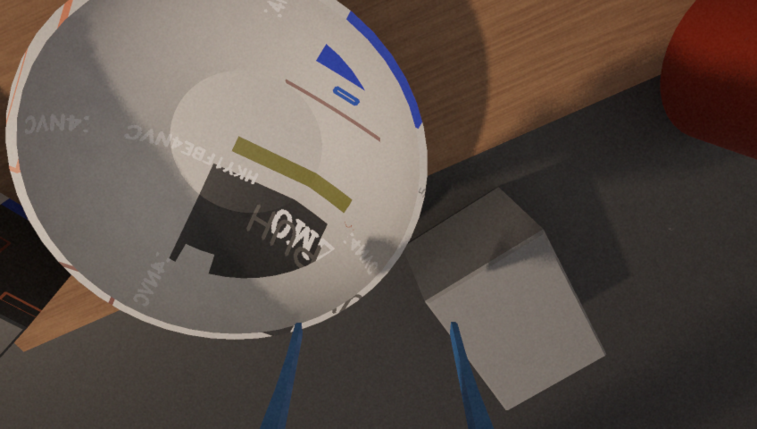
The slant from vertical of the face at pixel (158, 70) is 51 deg.
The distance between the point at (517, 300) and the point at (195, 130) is 6.1 inches.
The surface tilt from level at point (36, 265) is 90 deg.
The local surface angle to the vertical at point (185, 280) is 36 deg.
